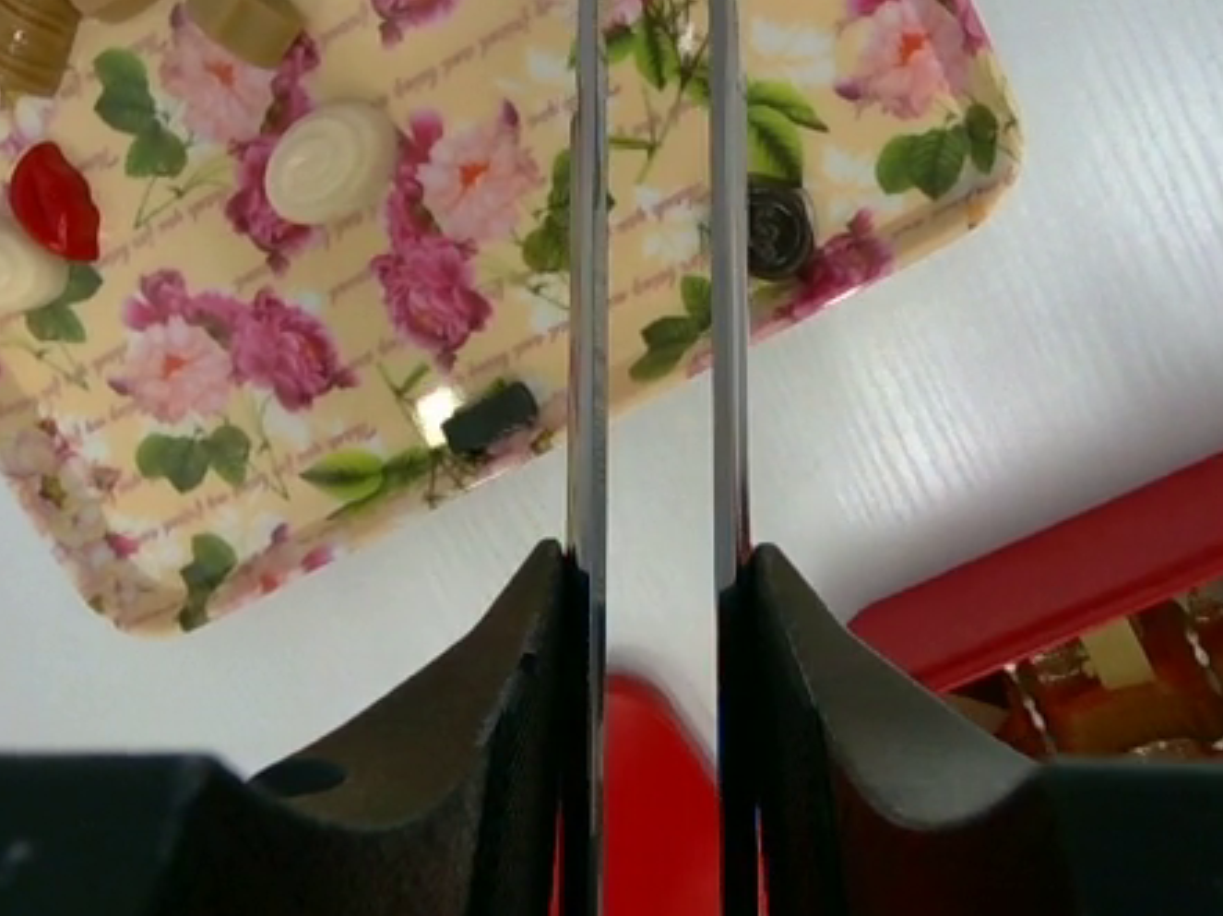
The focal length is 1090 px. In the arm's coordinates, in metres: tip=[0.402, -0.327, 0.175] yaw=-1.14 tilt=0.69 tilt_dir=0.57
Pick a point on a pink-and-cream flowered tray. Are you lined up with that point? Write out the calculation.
Pink-and-cream flowered tray: at (900, 76)
Going straight down, the gripper lands at: (723, 393)
Error right in the picture ~ 0.044 m
Error up in the picture ~ 0.083 m
Picture right, in the arm's axes = (cos(yaw), sin(yaw)) = (cos(-1.14), sin(-1.14)) = (0.418, -0.909)
Picture up, in the arm's axes = (-sin(yaw), cos(yaw)) = (0.909, 0.418)
Move = error right * picture right + error up * picture up = 0.044 * (0.418, -0.909) + 0.083 * (0.909, 0.418) = (0.094, -0.005) m
Target = tip + move = (0.402, -0.327) + (0.094, -0.005) = (0.496, -0.332) m
Distance to move = sqrt(0.094**2 + (-0.005)**2) = 0.094 m
Lined up (within 0.02 m)? 0.094 >= 0.02, so no
